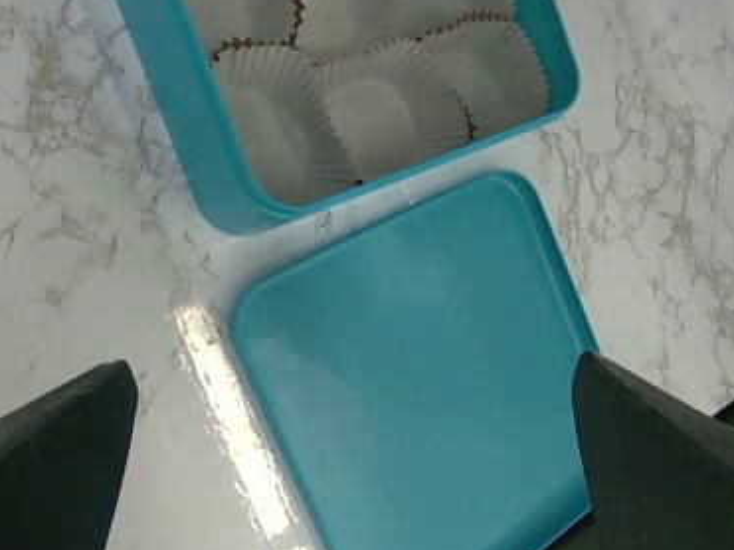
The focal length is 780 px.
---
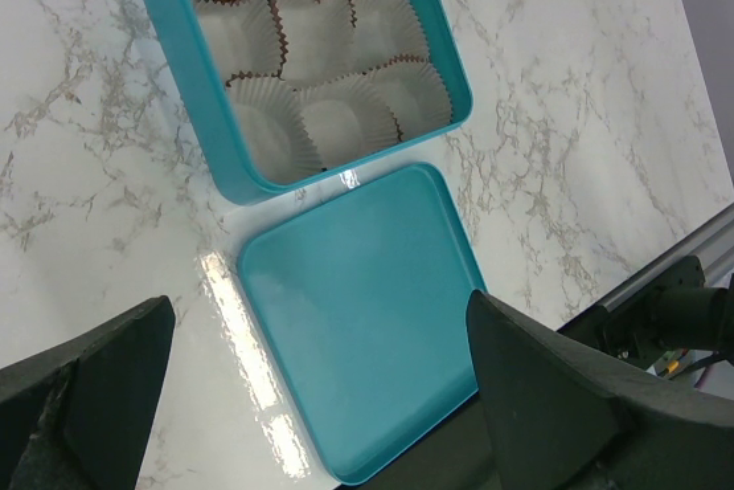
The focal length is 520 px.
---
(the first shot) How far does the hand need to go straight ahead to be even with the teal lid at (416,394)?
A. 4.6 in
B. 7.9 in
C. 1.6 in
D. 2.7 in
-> A.
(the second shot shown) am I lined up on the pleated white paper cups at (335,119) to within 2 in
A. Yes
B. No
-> B.
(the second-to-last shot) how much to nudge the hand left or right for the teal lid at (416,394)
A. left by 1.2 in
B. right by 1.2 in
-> B.
